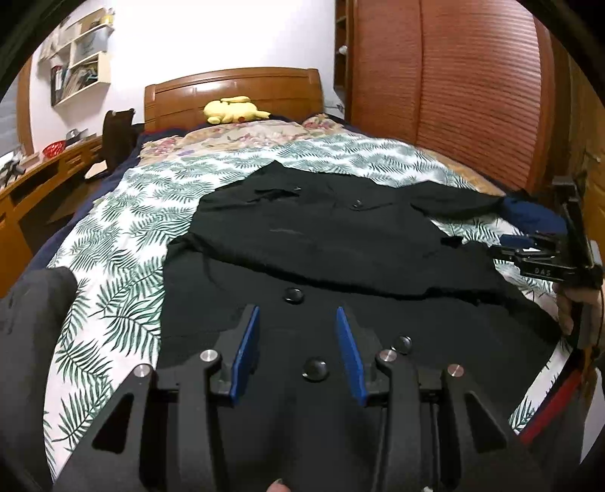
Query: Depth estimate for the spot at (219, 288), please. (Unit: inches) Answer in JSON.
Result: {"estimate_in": 10.1}
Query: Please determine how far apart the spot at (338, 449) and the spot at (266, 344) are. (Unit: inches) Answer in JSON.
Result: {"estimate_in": 4.5}
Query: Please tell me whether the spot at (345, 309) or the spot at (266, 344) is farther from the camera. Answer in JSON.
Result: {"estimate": "spot at (266, 344)"}
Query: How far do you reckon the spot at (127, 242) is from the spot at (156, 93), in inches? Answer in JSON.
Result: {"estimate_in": 65.9}
